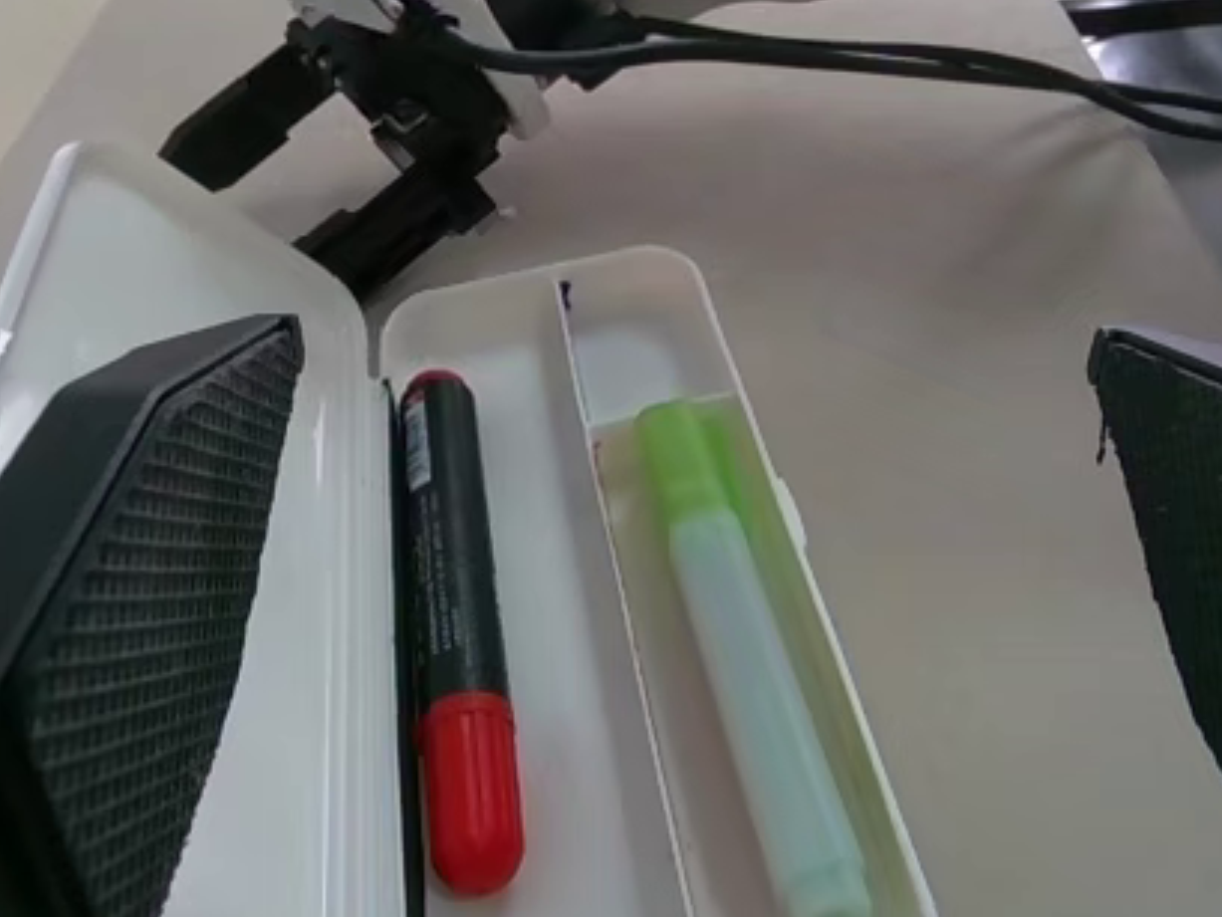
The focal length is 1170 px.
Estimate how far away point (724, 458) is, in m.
0.28
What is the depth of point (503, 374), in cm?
31.1
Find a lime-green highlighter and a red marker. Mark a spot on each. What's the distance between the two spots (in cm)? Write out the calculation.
Lime-green highlighter: pixel (805, 828), depth ≈ 20.9 cm
Red marker: pixel (464, 733), depth ≈ 22.4 cm
Difference in the image plane ≈ 6.4 cm
Depth difference = 22.4 - 20.9 = 1.5 cm
Total distance = √(difference in the image plane² + depth difference²) = √(6.4² + 1.5²) = 6.6 cm
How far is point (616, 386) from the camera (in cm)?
30.1
